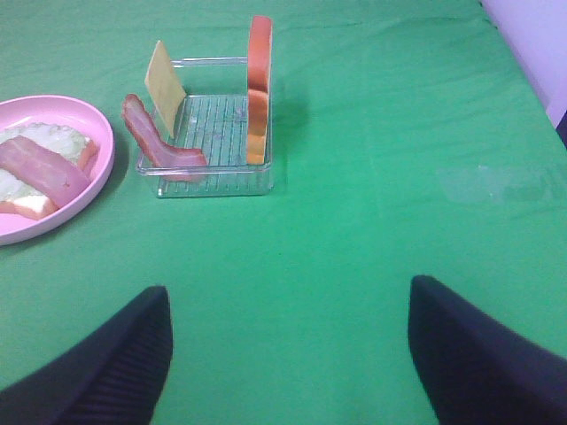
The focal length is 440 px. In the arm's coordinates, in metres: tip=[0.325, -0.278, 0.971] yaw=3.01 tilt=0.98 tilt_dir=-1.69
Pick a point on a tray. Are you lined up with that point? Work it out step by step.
Tray: at (213, 181)
Spot straight below the gripper: below the image
Error right in the image ≈ -0.070 m
Error up in the image ≈ 0.233 m
Image right, in the arm's axes = (cos(yaw), sin(yaw)) = (cos(3.01), sin(3.01)) = (-0.991, 0.131)
Image up, in the arm's axes = (-sin(yaw), cos(yaw)) = (-0.131, -0.991)
Move = error right × image right + error up × image up = -0.070 × (-0.991, 0.131) + 0.233 × (-0.131, -0.991) = (0.039, -0.240) m
Target = tip + move = (0.325, -0.278) + (0.039, -0.240) = (0.364, -0.518) m
Distance to move = √(0.039² + (-0.240)²) = 0.243 m
Lined up (within 0.02 m)? 0.243 ≥ 0.02, so no
